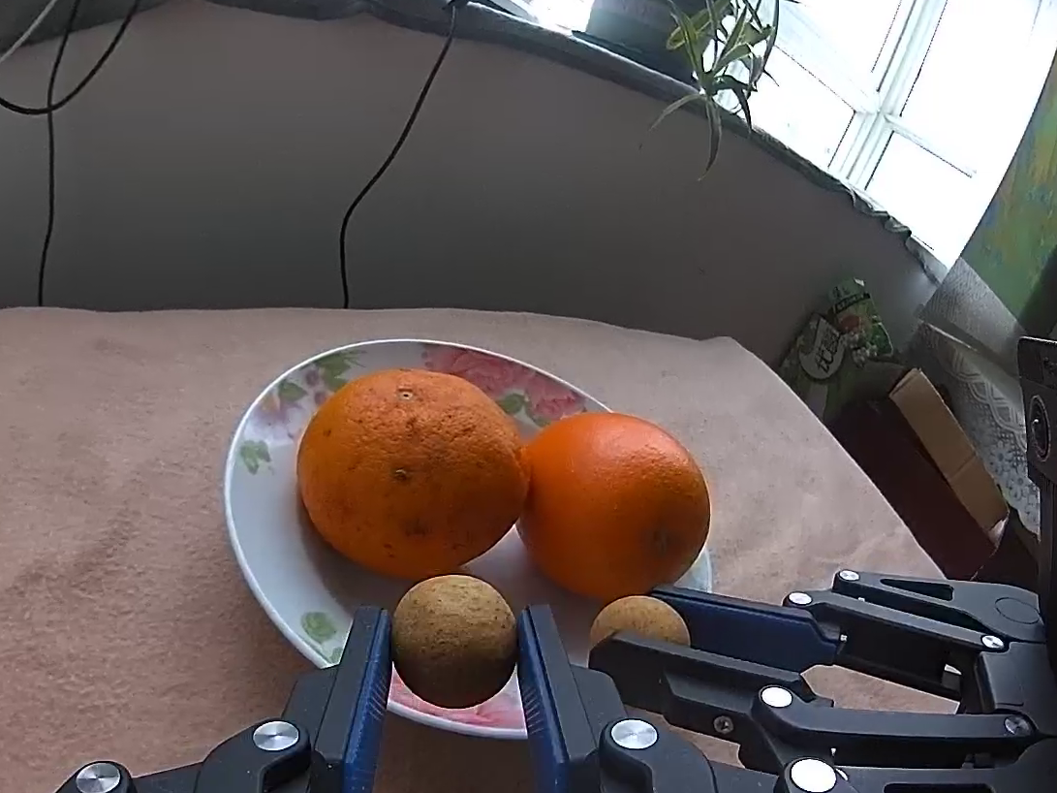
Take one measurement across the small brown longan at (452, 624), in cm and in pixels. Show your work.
True size ≈ 2.7 cm
Edges: (450, 575), (457, 710)
Size in pixels = sqrt((457 - 450)^2 + (710 - 575)^2) = 135 px
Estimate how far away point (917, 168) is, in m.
1.346
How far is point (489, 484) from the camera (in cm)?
17.2
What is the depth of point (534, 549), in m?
0.195
